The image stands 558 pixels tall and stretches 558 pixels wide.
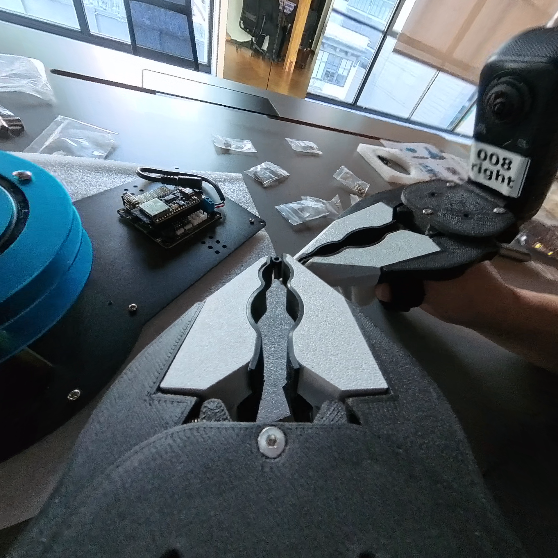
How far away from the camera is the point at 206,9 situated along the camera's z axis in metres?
2.416

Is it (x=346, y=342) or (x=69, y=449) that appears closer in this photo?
(x=346, y=342)

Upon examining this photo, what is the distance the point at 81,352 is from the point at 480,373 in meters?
0.326

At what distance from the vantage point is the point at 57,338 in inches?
5.41

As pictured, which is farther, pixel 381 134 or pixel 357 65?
pixel 357 65

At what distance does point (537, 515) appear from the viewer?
0.163 meters

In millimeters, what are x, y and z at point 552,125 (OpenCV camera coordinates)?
(136, -76, 116)

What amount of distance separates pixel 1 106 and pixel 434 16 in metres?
4.559

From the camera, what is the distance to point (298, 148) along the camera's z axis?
1.365ft

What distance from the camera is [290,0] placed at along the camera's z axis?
2147mm

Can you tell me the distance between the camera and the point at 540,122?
116mm

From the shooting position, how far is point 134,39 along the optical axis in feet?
5.265

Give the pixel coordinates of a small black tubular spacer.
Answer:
[277,267]

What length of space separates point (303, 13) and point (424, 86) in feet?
8.648

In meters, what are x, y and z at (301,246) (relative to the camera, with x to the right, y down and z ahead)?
(0.025, -0.036, 0.264)

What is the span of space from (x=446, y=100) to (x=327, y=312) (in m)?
5.753

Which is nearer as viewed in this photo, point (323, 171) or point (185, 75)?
point (323, 171)

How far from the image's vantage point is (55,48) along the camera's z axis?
1.281 feet
